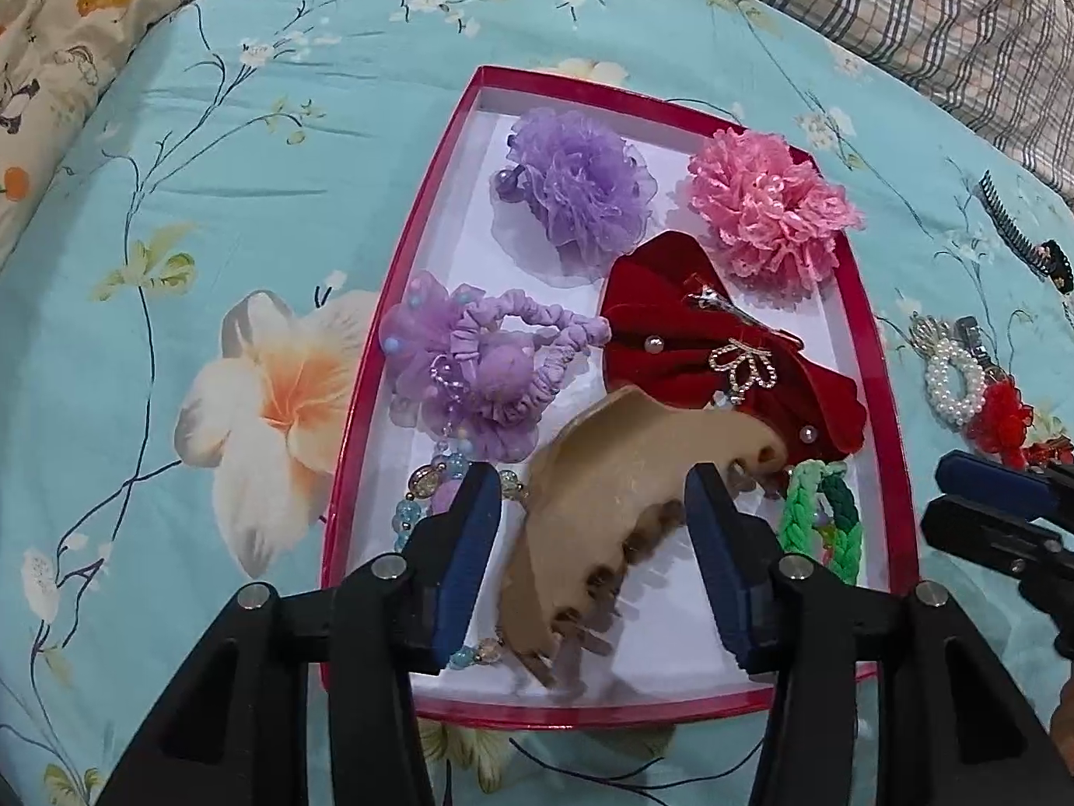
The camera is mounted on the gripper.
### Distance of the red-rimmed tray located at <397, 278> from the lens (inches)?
I'd estimate 6.2 in.

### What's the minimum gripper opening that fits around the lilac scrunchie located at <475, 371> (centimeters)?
roughly 6.0 cm

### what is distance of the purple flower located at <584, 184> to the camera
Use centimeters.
Roughly 19.6 cm.

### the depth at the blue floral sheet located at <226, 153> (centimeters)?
Close to 18.8 cm.

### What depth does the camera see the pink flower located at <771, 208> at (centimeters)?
That's 21.4 cm.

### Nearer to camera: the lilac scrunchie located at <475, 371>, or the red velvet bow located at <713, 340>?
The lilac scrunchie sits closer.

